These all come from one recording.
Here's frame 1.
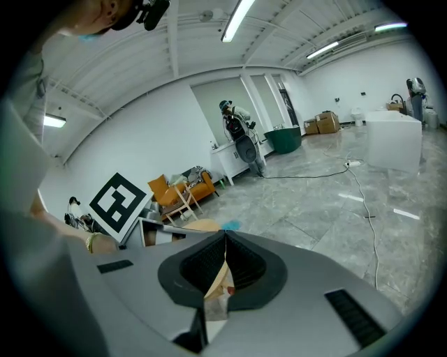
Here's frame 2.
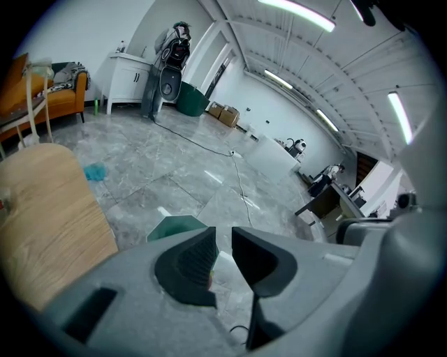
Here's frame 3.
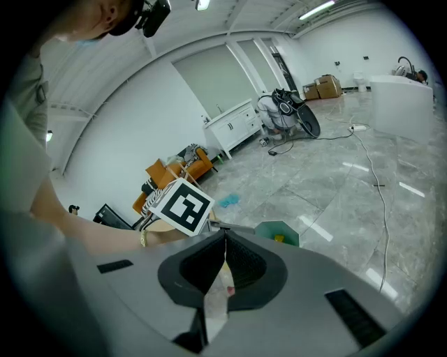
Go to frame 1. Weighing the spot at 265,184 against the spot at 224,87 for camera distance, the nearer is the spot at 265,184.
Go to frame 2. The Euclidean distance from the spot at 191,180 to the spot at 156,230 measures 2 ft.
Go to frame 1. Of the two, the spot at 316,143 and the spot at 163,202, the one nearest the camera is the spot at 163,202.
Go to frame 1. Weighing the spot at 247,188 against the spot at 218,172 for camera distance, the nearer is the spot at 247,188.
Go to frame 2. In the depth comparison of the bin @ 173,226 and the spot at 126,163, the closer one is the bin @ 173,226.
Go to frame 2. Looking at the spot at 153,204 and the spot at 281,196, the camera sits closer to the spot at 153,204.
